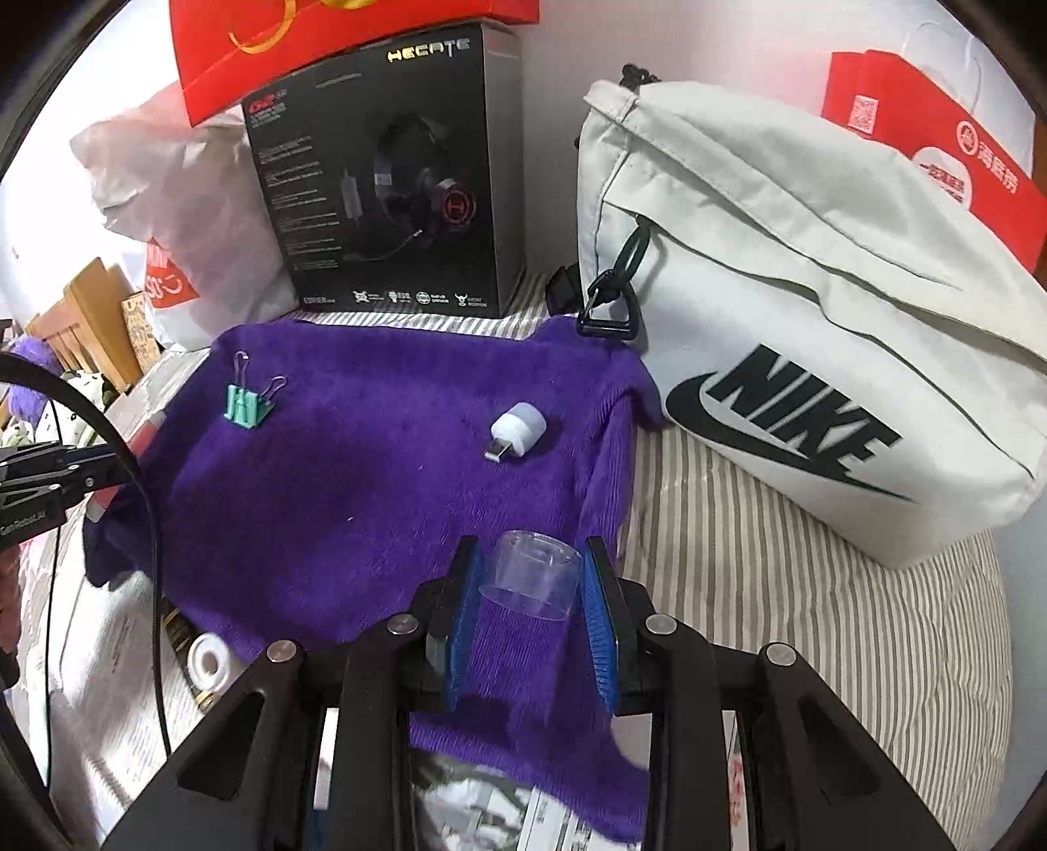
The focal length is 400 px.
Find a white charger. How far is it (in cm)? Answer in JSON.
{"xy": [517, 429], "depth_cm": 20.7}
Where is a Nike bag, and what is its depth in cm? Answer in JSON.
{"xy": [823, 317], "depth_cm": 13.5}
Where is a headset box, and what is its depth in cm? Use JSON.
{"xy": [387, 152], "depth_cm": 20.9}
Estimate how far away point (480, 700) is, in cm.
14.1
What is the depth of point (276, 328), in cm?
26.3
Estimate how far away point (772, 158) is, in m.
0.125
